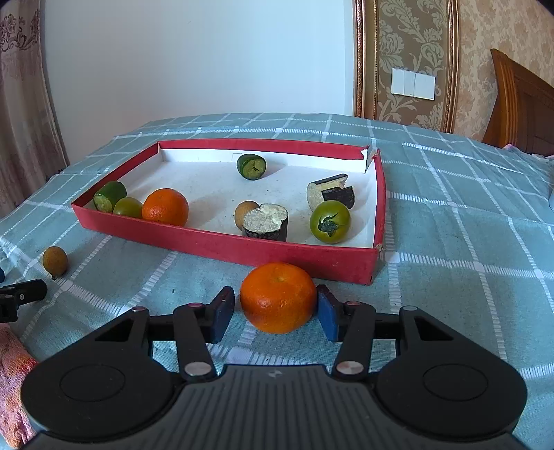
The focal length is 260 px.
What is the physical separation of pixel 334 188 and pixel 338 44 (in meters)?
0.746

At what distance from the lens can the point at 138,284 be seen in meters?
0.181

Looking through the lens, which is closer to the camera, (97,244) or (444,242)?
(444,242)

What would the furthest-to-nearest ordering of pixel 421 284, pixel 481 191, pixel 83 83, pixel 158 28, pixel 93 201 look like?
pixel 83 83, pixel 158 28, pixel 481 191, pixel 93 201, pixel 421 284

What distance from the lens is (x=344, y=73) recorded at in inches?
28.70

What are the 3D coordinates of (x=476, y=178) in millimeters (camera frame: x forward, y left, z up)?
(308, -316, 83)

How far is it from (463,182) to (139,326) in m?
0.402

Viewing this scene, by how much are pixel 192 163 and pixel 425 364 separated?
0.360m

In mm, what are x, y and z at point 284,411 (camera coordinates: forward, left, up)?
(43, -2, -36)

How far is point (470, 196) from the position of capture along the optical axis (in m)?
0.265

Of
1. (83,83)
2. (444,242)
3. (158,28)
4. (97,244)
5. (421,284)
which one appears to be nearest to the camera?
(421,284)

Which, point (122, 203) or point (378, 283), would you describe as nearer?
point (378, 283)

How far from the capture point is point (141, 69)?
2.270ft

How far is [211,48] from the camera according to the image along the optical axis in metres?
0.675

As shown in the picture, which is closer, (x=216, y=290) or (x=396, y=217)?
(x=216, y=290)

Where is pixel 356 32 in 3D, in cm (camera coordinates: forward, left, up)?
(56.8, -24.0, 59.0)

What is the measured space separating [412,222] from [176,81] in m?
0.862

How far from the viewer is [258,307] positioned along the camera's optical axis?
119 millimetres

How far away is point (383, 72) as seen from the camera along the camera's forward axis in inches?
25.42

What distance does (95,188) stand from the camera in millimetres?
256

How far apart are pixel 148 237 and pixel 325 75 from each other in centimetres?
79.6

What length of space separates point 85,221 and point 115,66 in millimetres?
829

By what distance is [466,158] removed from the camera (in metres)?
0.366
